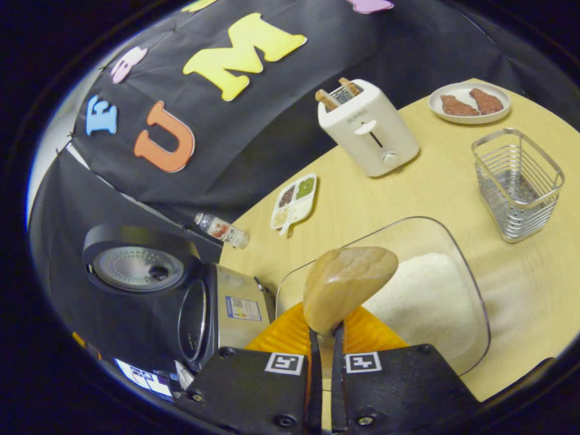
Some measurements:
What distance is the surface at 413,172 from the camera at?
A) 111.5 cm
B) 215.4 cm
C) 57.8 cm
D) 29.9 cm

D) 29.9 cm

what is distance of the surface at 166,144 to the camera
A) 33.1 cm
B) 64.7 cm
C) 126.3 cm

B) 64.7 cm

Depth estimate for the surface at 488,189, please.
A) 26.3 cm
B) 7.5 cm
C) 14.0 cm
D) 4.0 cm

C) 14.0 cm

What distance is the surface at 270,225 from the camera at?
A) 56.5 cm
B) 117.3 cm

A) 56.5 cm

Estimate the distance from the camera to the surface at 336,169.
A) 49.1 cm
B) 74.7 cm

A) 49.1 cm

